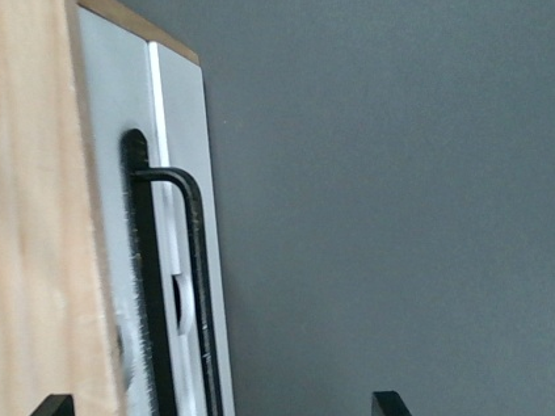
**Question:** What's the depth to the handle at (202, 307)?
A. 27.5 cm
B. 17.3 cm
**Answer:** A

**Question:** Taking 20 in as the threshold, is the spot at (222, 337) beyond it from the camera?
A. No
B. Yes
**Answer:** A

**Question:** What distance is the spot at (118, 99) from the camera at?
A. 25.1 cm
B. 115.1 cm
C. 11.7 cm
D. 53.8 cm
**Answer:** A

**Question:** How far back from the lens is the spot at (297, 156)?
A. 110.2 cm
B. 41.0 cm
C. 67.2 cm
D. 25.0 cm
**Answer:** B

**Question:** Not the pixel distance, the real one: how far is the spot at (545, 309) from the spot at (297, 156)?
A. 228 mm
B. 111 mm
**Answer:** A

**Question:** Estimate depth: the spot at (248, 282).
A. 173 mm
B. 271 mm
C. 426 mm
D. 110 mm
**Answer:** C

